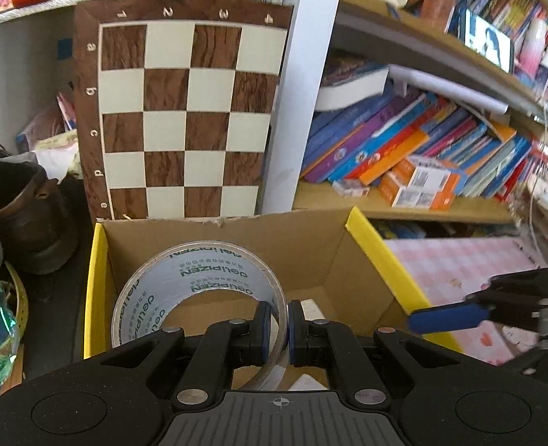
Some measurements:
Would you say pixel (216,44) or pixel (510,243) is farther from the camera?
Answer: pixel (510,243)
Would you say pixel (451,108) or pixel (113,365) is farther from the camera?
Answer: pixel (451,108)
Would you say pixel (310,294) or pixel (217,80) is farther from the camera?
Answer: pixel (310,294)
